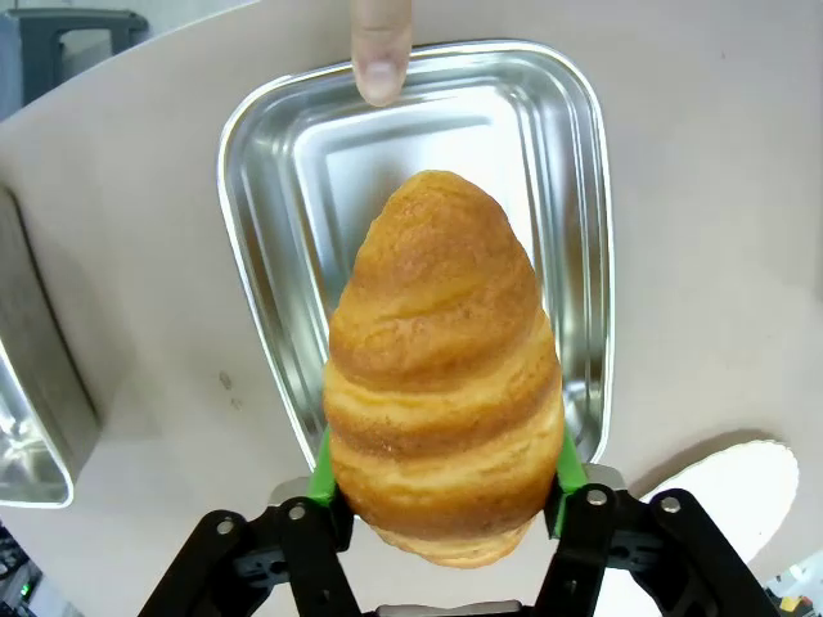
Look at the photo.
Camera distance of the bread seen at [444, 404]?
9.8 centimetres

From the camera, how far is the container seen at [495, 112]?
17.2 centimetres

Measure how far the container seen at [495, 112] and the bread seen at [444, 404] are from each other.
13.0 centimetres

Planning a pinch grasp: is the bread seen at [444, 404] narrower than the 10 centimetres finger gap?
yes

